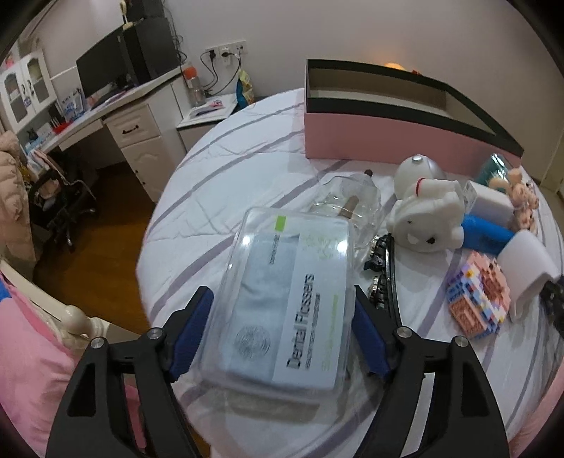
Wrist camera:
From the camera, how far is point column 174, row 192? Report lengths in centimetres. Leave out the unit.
17.8
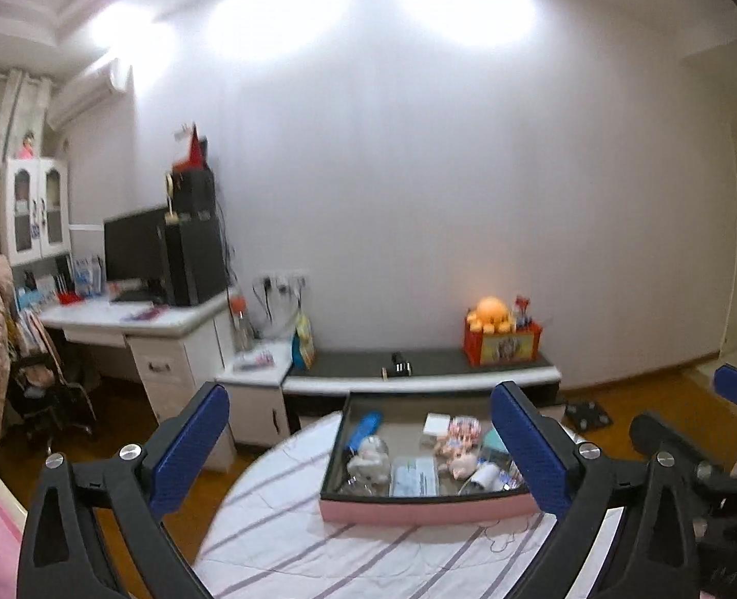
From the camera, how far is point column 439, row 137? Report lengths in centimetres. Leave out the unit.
127.0
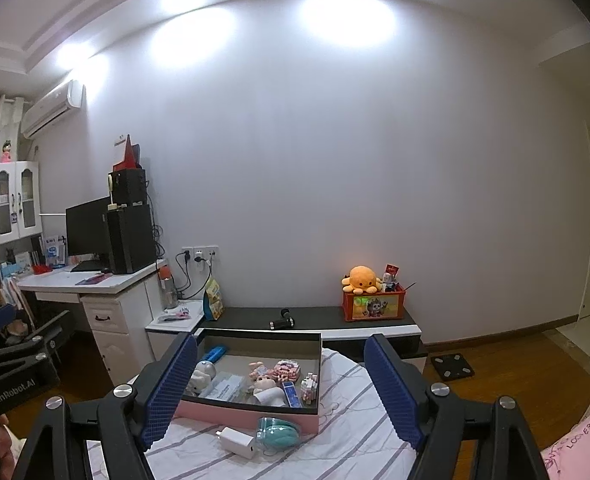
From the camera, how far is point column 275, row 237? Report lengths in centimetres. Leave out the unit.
150.7
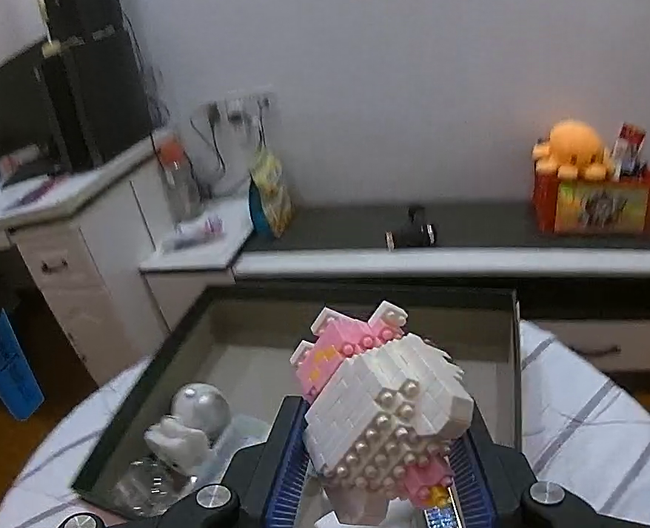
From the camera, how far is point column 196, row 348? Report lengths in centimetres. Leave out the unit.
40.0
